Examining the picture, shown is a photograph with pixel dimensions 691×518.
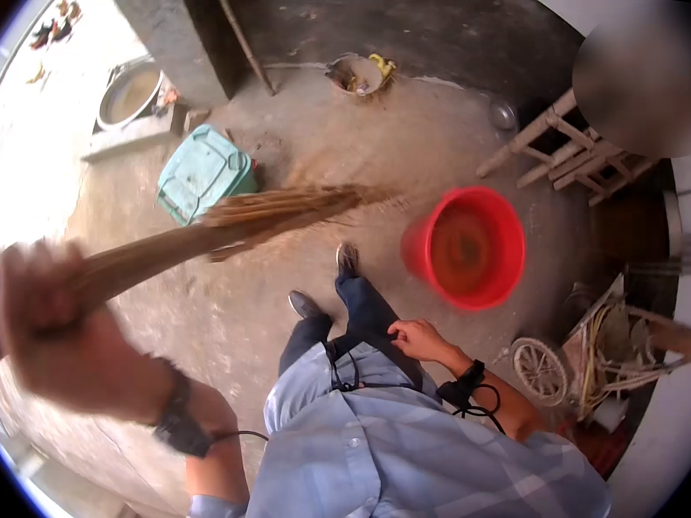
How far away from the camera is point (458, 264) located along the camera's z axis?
3.755ft

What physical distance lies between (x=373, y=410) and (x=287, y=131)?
57.93 inches

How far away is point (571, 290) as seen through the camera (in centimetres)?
167.4

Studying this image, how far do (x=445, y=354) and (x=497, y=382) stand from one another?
12.0cm

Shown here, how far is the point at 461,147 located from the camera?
1.499 metres

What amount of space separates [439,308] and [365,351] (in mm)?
1158

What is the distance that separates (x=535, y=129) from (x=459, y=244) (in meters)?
0.696

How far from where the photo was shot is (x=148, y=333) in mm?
1303

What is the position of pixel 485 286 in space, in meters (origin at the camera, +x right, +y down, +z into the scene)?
(0.634, 0.128, 1.086)

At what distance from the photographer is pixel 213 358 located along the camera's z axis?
133.6 cm

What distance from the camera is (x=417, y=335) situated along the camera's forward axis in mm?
487

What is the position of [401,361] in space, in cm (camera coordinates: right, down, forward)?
(10.5, 19.3, 46.6)

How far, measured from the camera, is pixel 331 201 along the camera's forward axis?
46.5 cm

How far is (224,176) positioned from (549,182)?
7.185 feet

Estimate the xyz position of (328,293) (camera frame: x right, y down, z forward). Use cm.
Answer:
(-9.3, 18.2, 141.0)

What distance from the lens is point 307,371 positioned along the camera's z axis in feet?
1.564

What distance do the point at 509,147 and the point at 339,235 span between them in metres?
1.061

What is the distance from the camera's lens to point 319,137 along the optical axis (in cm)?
139.5
